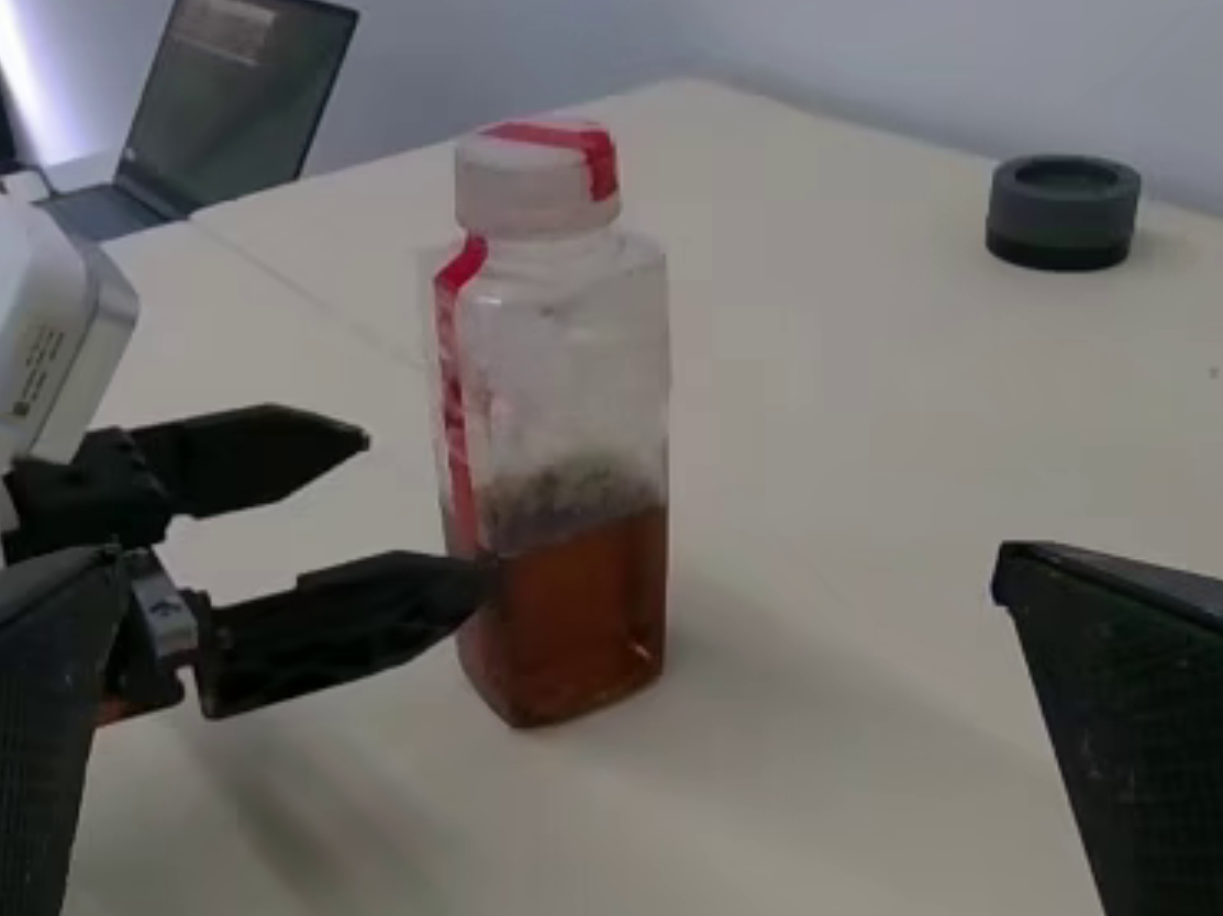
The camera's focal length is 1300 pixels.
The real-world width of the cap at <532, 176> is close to 3.6 centimeters.
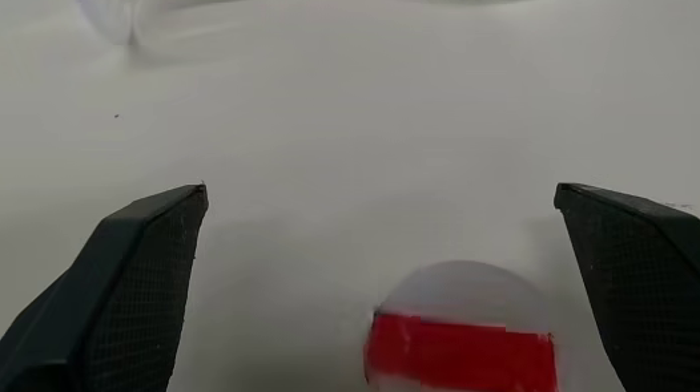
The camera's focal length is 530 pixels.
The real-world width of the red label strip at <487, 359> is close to 1.0 centimeters.
